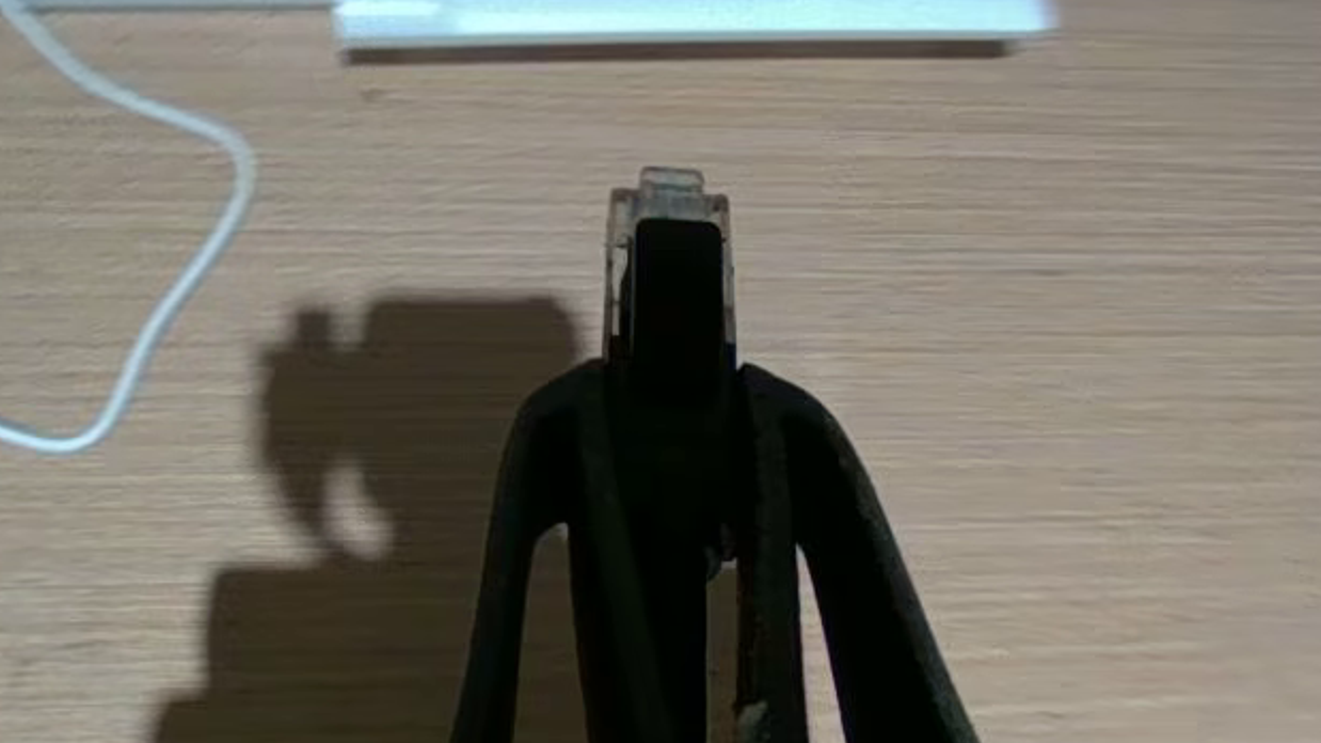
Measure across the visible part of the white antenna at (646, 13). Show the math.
Actual size ≈ 17.5 cm
Opposite edges: (334, 18), (1053, 8)
Apparent size = √((1053 - 334)² + (18 - 8)²) = 719 px
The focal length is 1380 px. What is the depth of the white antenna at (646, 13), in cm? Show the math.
Distance = focal length × actual size / apparent size = 1380 × 17.5 / 719 = 33.6 cm
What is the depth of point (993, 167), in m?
0.34
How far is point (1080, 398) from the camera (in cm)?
32.2
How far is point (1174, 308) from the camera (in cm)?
33.1
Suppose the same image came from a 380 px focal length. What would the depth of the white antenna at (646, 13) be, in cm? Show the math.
Distance = focal length × actual size / apparent size = 380 × 17.5 / 719 = 9.2 cm
